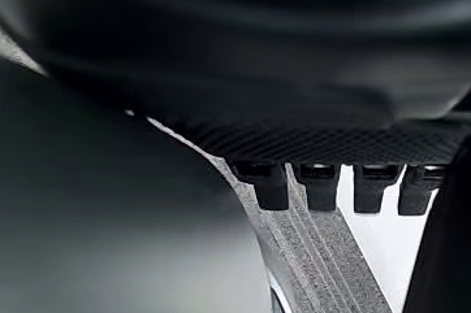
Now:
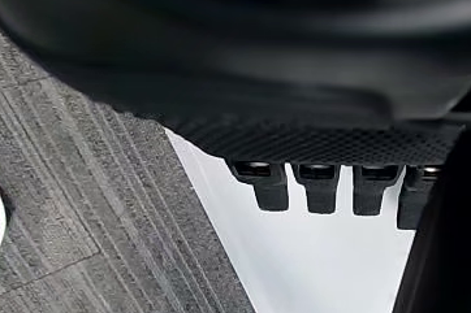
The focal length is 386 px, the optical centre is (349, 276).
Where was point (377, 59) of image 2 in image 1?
on the gripper
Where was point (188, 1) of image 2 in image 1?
on the gripper
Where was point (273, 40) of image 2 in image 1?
on the gripper
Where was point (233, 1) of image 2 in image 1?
on the gripper
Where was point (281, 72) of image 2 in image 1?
on the gripper
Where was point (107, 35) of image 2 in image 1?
on the gripper
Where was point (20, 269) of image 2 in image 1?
out of view
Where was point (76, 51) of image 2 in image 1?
on the gripper
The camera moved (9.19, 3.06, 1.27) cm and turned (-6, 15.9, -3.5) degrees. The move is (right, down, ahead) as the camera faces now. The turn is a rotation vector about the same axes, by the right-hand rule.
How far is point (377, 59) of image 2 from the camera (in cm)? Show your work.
Match in image 1: it moves with the camera, so can't triangulate
Depth: about 4.4 cm
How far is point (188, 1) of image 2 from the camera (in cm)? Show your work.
Match in image 1: it moves with the camera, so can't triangulate
Depth: about 4.0 cm
